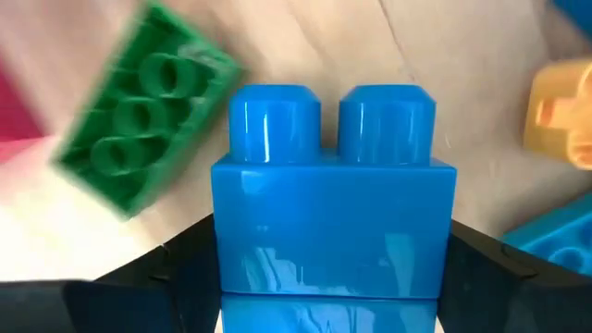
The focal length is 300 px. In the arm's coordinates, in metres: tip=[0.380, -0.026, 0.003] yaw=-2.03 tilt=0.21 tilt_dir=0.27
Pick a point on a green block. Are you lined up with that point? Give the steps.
Green block: pixel (139, 152)
Going straight down, the gripper lands at: (325, 221)
Error right in the picture ≈ -0.061 m
Error up in the picture ≈ 0.027 m
Picture right, in the arm's axes = (cos(yaw), sin(yaw)) = (cos(-2.03), sin(-2.03)) = (-0.443, -0.896)
Picture up, in the arm's axes = (-sin(yaw), cos(yaw)) = (0.896, -0.443)
Move = error right × picture right + error up × picture up = -0.061 × (-0.443, -0.896) + 0.027 × (0.896, -0.443) = (0.051, 0.043) m
Target = tip + move = (0.380, -0.026) + (0.051, 0.043) = (0.431, 0.017) m
Length of the move = √(0.051² + 0.043²) = 0.067 m
Lined up (within 0.02 m)? 0.067 ≥ 0.02, so no
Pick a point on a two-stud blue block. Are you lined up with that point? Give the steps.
Two-stud blue block: pixel (334, 213)
Going straight down, the gripper lands at: (325, 221)
Error right in the picture ≈ 0.004 m
Error up in the picture ≈ 0.014 m
Picture right, in the arm's axes = (cos(yaw), sin(yaw)) = (cos(-2.03), sin(-2.03)) = (-0.443, -0.896)
Picture up, in the arm's axes = (-sin(yaw), cos(yaw)) = (0.896, -0.443)
Move = error right × picture right + error up × picture up = 0.004 × (-0.443, -0.896) + 0.014 × (0.896, -0.443) = (0.011, -0.010) m
Target = tip + move = (0.380, -0.026) + (0.011, -0.010) = (0.391, -0.036) m
Length of the move = √(0.011² + (-0.010)²) = 0.015 m
Lined up (within 0.02 m)? 0.015 < 0.02, so yes
